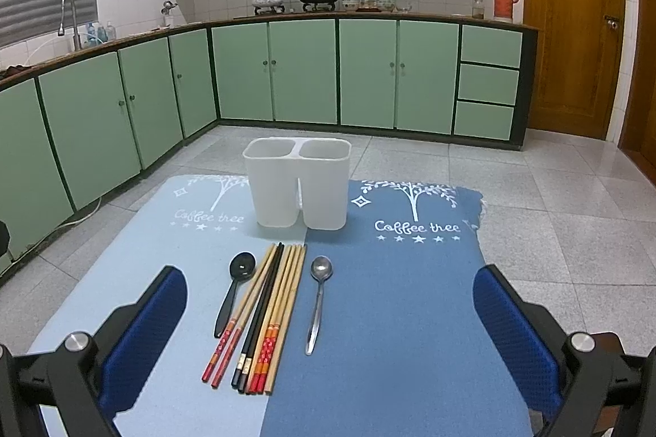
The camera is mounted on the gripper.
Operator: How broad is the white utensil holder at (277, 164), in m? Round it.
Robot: around 0.14 meters
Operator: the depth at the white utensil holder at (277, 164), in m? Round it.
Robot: around 0.48 meters
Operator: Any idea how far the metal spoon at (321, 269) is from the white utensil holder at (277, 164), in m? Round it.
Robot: around 0.16 meters
